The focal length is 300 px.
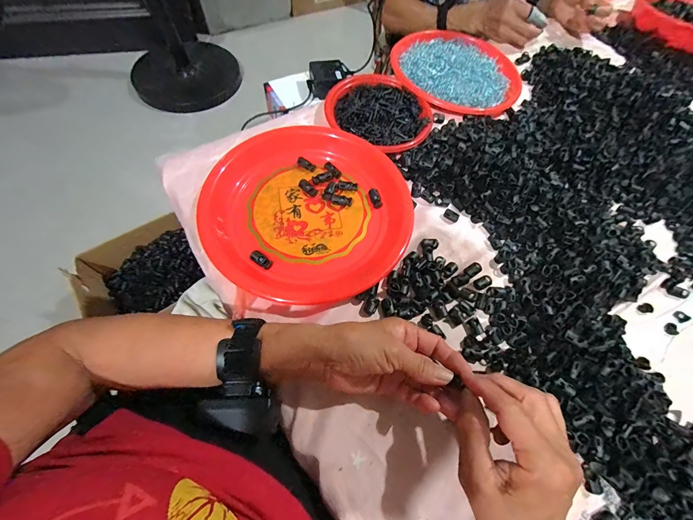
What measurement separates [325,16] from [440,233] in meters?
1.501

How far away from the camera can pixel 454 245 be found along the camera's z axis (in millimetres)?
398

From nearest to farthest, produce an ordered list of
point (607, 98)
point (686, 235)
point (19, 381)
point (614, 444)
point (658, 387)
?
point (19, 381)
point (614, 444)
point (658, 387)
point (686, 235)
point (607, 98)

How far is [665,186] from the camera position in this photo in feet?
1.432

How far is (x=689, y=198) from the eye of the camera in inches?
17.00

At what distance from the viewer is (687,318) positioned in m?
0.370

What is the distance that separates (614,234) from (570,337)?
0.180 m

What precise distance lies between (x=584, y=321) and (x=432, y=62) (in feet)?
1.485

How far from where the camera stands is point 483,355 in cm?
33.6

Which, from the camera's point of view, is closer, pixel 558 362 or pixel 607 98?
pixel 558 362

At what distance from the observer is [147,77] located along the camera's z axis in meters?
1.100

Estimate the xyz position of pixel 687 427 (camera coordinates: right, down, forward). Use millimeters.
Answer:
(359, 176, 320)

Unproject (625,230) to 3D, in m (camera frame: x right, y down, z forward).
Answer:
(0.375, -0.040, 0.410)

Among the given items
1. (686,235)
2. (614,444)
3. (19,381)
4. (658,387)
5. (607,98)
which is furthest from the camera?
(607,98)

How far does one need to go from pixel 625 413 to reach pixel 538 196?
260mm

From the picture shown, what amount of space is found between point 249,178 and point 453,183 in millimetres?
275

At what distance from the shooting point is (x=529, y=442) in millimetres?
216

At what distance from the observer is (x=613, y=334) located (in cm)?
34.3

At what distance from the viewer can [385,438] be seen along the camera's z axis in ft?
0.976

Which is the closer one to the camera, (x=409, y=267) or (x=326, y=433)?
(x=326, y=433)

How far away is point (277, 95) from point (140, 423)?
688 mm

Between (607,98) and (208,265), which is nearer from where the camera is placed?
(208,265)

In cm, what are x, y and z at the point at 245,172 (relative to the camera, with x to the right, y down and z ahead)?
(-13.4, -11.7, 40.6)
